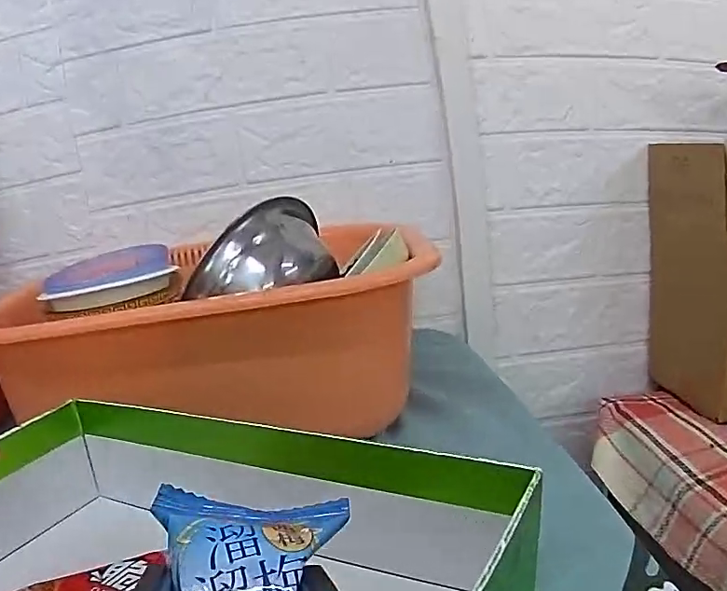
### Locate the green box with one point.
(326, 450)

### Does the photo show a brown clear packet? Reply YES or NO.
NO

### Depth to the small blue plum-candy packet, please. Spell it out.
twelve centimetres

